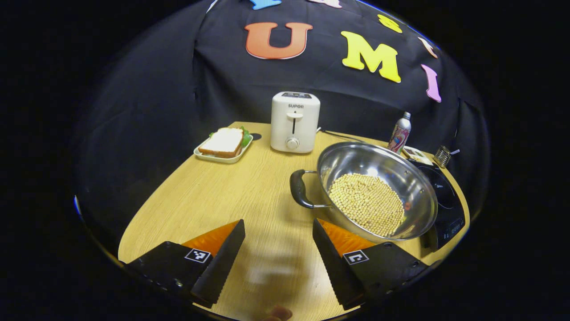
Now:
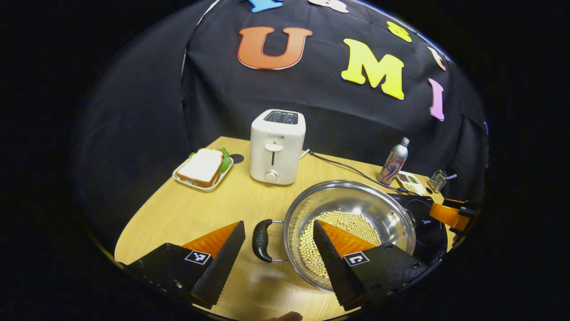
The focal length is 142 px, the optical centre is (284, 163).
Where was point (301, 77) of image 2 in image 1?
[306, 64]
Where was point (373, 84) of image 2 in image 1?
[371, 70]
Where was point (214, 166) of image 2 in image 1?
[236, 140]
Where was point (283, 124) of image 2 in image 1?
[300, 98]
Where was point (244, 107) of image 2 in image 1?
[256, 93]
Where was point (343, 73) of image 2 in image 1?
[344, 60]
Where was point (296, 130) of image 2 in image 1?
[313, 102]
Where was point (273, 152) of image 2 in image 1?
[294, 121]
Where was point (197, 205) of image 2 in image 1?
[221, 175]
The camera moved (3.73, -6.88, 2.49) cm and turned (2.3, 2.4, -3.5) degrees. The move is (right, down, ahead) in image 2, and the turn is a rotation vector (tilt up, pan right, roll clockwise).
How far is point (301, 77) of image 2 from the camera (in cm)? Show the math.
In image 1: (306, 64)
Lens distortion: too large to triangulate
Estimated depth ≈ 45.3 cm
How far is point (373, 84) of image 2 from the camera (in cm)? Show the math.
In image 1: (371, 70)
Lens distortion: too large to triangulate
Estimated depth ≈ 44.2 cm
